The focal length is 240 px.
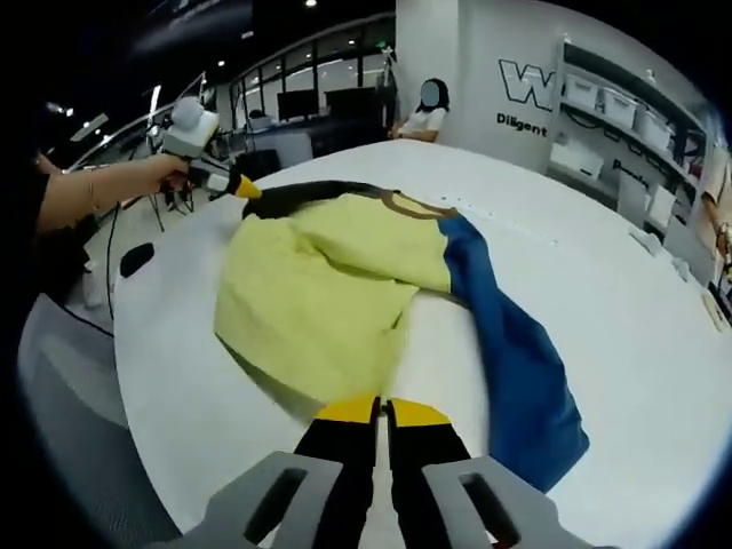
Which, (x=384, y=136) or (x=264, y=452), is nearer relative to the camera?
(x=264, y=452)

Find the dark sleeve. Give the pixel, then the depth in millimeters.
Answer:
(309,195), 374 millimeters

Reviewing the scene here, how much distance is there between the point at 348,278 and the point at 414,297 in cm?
7.2

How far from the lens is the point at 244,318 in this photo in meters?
0.20

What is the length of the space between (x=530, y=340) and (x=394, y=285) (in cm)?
14.6

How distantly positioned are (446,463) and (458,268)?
0.734 ft

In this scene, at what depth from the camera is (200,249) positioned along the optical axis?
1.060ft

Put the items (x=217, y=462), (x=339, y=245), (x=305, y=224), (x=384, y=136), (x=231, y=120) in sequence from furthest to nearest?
(x=231, y=120), (x=384, y=136), (x=305, y=224), (x=339, y=245), (x=217, y=462)

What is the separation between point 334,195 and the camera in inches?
15.79

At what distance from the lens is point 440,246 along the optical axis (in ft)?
0.97

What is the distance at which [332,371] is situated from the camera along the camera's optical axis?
17.5 cm

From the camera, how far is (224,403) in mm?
156

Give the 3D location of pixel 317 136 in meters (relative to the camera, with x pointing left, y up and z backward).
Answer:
(0.545, 1.313, -1.774)

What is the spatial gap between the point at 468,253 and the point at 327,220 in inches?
7.98

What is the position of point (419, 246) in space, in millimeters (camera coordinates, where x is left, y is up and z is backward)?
(-50, 50, -298)

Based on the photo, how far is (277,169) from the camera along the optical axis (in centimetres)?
212.3

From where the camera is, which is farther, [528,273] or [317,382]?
[528,273]

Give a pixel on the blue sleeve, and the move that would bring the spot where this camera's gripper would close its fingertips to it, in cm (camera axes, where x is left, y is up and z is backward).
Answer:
(515,355), offset (-10.4, -0.3, -4.8)

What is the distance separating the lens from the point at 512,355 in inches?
6.91
